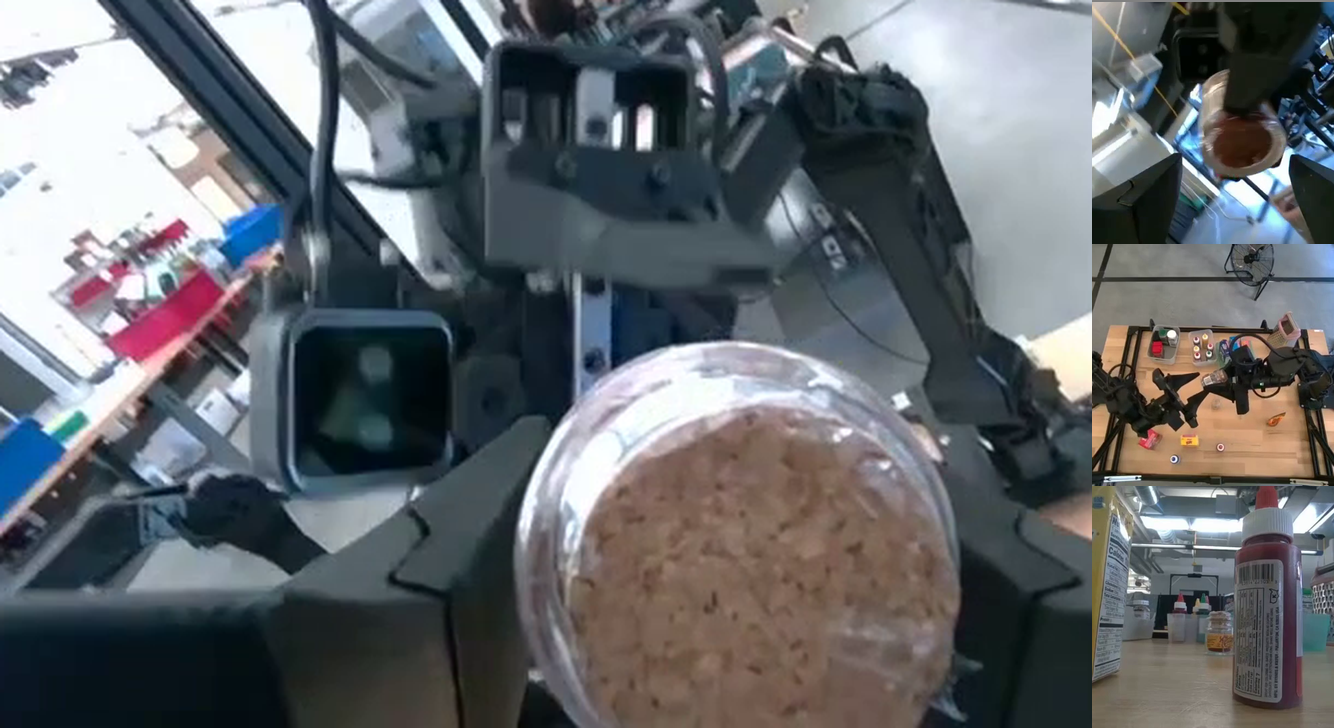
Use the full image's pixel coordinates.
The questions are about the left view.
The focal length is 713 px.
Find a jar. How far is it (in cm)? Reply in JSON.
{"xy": [737, 529], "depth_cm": 6.7}
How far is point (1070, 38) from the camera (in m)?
3.074
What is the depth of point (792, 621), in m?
0.067
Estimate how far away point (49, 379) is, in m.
4.134
